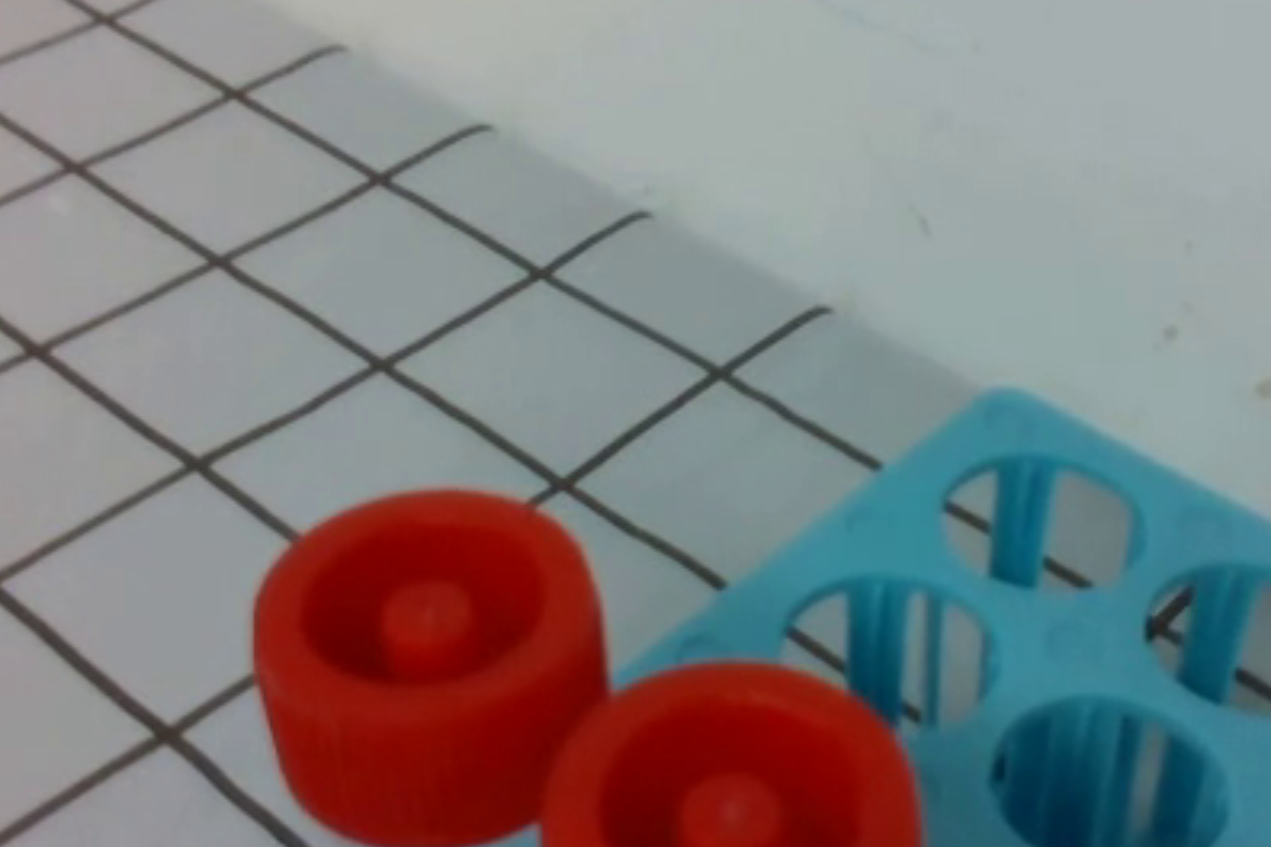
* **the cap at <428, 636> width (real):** 2.6 cm
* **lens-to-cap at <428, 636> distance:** 15.7 cm
